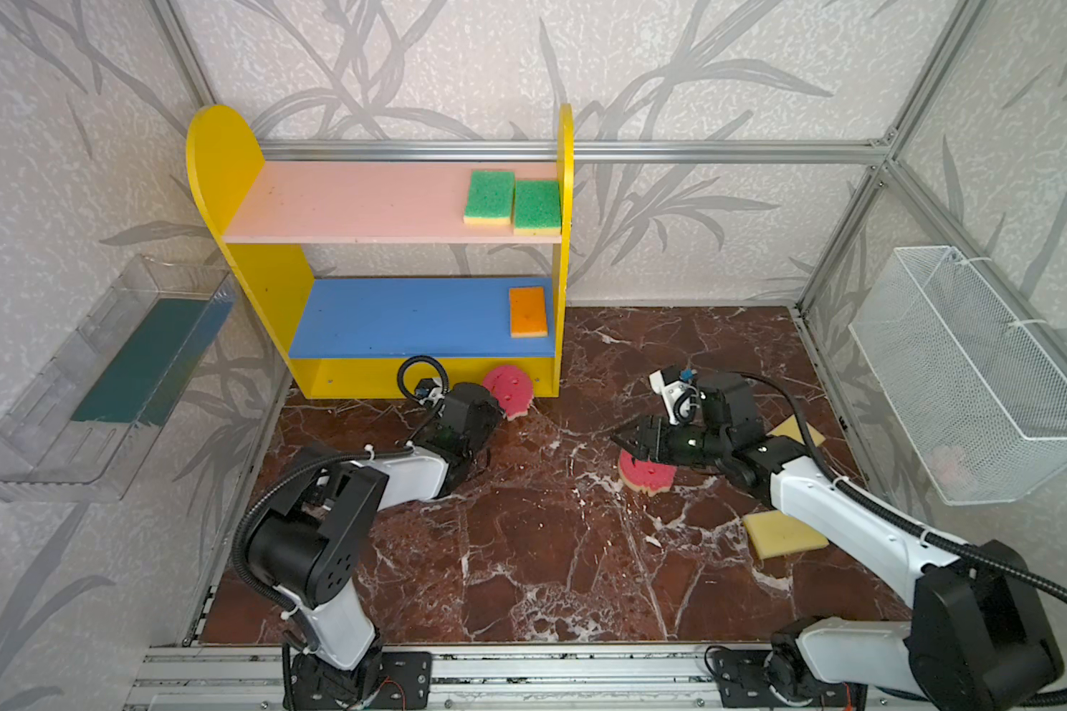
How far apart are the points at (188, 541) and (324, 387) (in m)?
0.351
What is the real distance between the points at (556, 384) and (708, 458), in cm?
39.5
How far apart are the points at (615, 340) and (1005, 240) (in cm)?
66.2
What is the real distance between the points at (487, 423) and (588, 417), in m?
0.253
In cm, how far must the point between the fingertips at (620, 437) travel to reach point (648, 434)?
9.1
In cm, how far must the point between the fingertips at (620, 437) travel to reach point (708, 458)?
16.1
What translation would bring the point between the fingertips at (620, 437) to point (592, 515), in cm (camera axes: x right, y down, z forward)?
-3.8, 14.7, 7.1
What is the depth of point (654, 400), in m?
1.069
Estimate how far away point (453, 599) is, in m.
0.827
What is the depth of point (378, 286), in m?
1.067
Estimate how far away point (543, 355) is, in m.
0.961
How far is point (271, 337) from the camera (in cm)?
92.8
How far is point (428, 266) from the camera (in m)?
1.204
